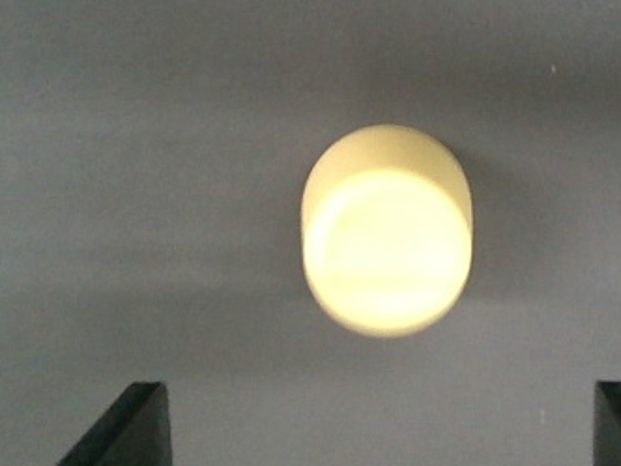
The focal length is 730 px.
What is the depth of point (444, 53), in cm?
32.1
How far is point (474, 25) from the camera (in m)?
0.321
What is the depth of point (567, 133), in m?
0.329
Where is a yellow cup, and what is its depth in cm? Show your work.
Location: (388, 231)
Edge pixels: (302, 232), (474, 232)
Size in pixels = 474 - 302 = 172 px
Actual size ~ 5.9 cm
Depth = focal length * actual size / size in pixels = 730 * 5.9 / 172 = 25.0 cm
